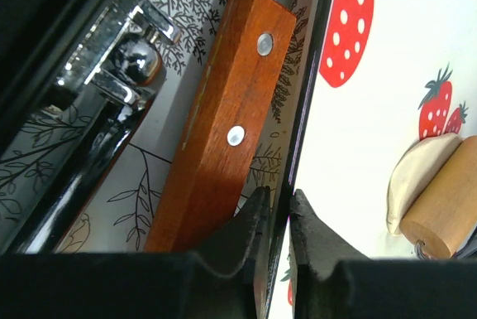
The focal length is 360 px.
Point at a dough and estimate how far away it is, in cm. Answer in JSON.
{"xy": [418, 166], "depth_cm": 25.0}
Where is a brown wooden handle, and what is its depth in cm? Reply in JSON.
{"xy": [209, 169], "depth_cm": 11.1}
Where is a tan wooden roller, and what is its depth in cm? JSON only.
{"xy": [442, 216], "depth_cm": 24.0}
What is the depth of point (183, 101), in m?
0.114
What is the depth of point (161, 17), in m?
0.067
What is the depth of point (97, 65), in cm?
5.9
